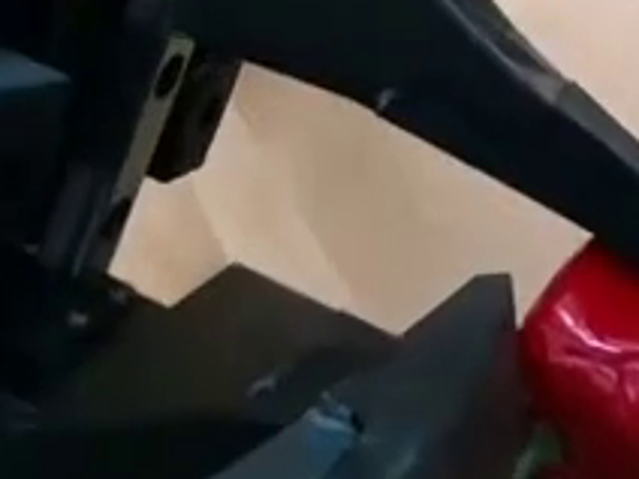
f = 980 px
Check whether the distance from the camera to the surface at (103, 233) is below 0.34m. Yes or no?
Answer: yes
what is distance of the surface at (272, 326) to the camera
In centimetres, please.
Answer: approximately 13.7cm
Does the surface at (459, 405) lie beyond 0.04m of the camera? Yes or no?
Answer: yes
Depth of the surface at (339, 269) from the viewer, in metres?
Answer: approximately 0.453m
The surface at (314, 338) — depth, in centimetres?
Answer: approximately 13.5cm
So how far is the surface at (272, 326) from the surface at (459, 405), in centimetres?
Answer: approximately 6.4cm
